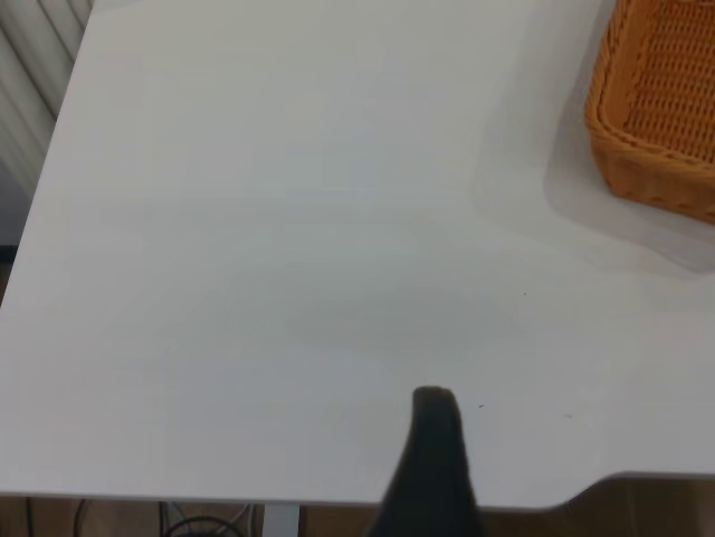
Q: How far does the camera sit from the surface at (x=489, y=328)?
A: Approximately 0.516 meters.
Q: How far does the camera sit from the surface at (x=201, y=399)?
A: Approximately 0.501 meters.
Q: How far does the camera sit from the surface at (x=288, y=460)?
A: Approximately 0.478 meters.
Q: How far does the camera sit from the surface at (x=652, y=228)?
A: Approximately 0.549 meters.
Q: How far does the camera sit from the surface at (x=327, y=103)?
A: Approximately 0.622 meters.
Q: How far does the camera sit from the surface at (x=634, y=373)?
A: Approximately 0.496 meters.
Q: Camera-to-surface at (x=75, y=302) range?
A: About 0.541 meters.
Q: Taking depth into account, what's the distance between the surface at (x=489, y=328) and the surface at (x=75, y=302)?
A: Close to 0.323 meters.
